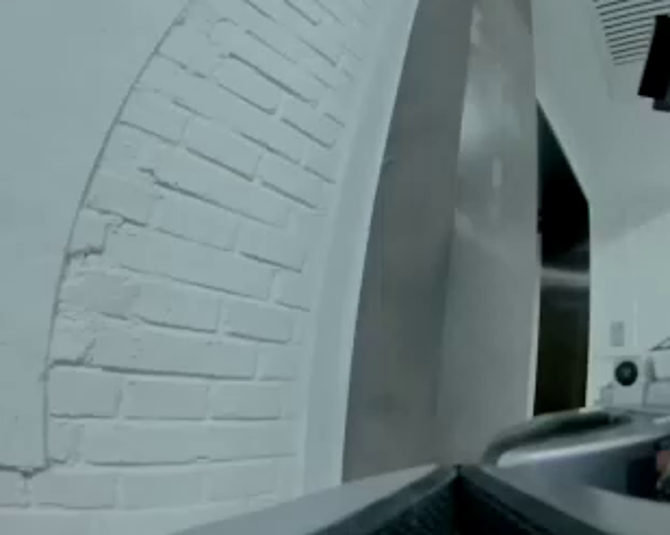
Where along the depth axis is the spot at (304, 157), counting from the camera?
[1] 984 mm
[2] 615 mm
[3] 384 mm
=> [2]
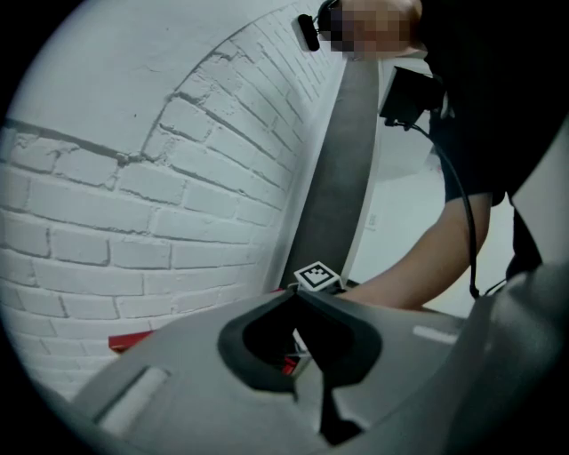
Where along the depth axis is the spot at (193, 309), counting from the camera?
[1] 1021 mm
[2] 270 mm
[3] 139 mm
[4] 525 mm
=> [2]
